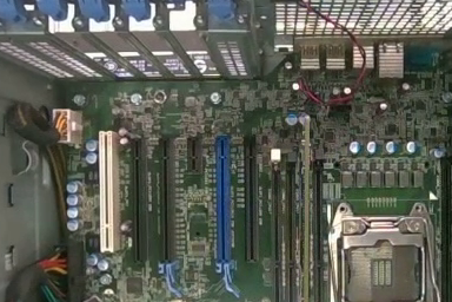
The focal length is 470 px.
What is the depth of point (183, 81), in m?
0.339
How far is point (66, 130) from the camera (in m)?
0.314
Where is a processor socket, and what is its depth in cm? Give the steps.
Position in the image: (384, 289)
Opposite edges: (331, 271), (434, 271)
Size in the image = 434 - 331 = 103 px
Real size ≈ 7.6 cm
Depth = focal length × real size / size in the image = 470 × 7.6 / 103 = 34.7 cm
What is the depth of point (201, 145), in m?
0.339
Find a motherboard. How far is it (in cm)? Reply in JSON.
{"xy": [253, 218], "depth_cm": 33.9}
